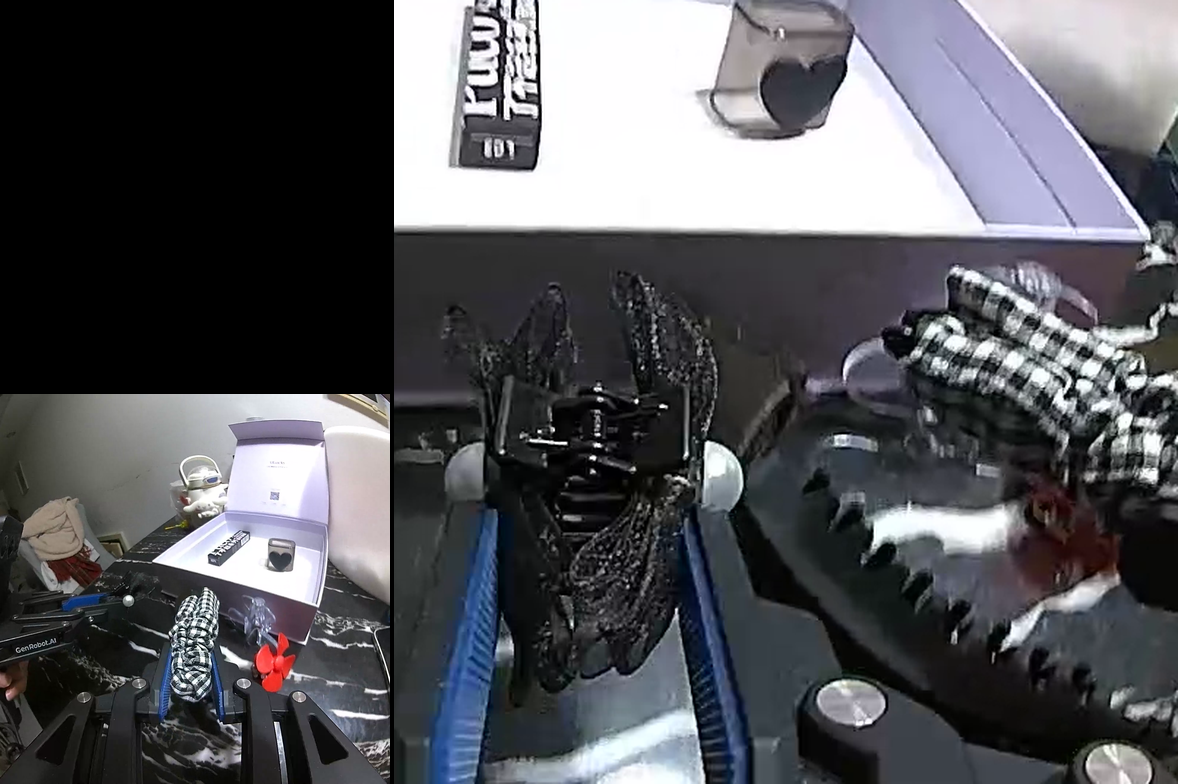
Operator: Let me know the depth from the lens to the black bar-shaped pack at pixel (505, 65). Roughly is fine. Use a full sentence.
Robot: The camera is 11 inches from the black bar-shaped pack at pixel (505, 65).
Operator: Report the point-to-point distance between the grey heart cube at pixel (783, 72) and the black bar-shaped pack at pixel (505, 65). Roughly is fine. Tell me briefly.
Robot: Roughly 4 inches.
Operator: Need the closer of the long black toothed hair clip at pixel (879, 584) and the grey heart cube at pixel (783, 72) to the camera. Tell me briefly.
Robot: The long black toothed hair clip is closer.
